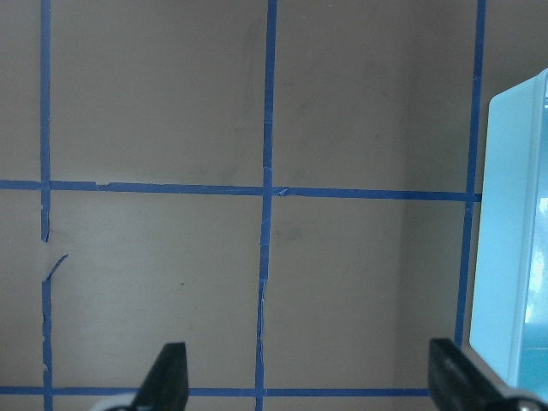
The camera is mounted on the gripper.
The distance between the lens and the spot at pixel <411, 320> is 475 millimetres.
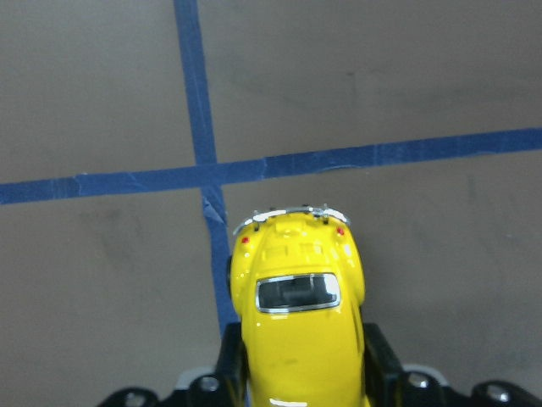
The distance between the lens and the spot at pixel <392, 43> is 167 millimetres.
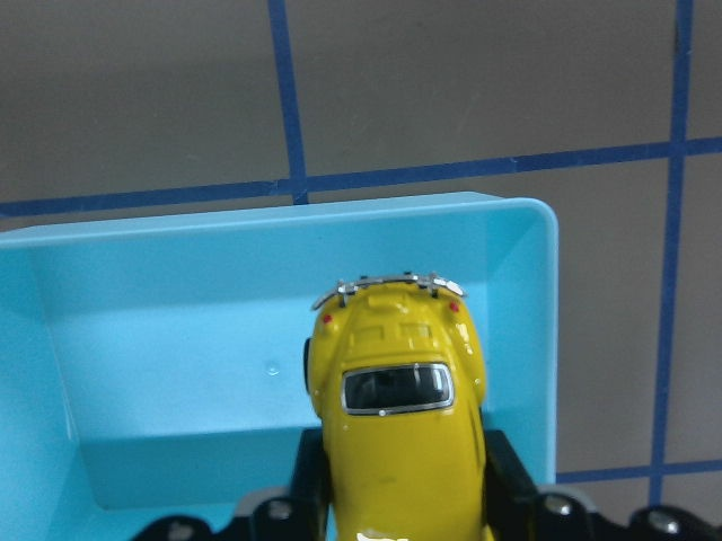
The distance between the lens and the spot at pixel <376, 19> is 304 millimetres.
